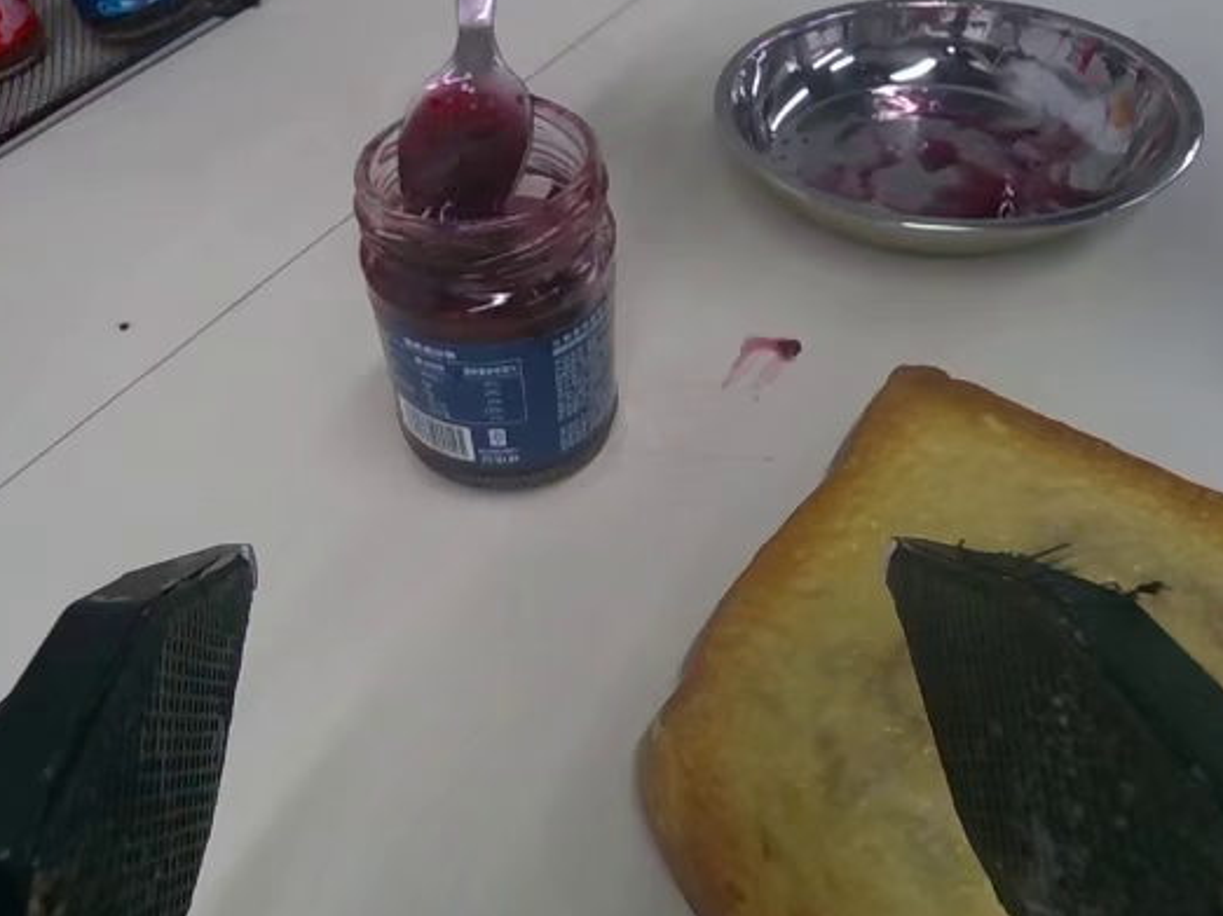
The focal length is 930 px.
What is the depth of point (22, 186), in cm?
36.4
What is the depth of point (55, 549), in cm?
24.4
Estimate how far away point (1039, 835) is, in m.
0.075
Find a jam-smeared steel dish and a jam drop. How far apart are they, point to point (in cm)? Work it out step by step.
Jam-smeared steel dish: pixel (957, 111), depth ≈ 31.9 cm
Jam drop: pixel (790, 350), depth ≈ 26.0 cm
Offset in the image plane ≈ 12.2 cm
Depth offset = 31.9 - 26.0 = 5.9 cm
Distance = √(offset in the image plane² + depth offset²) = √(12.2² + 5.9²) = 13.6 cm
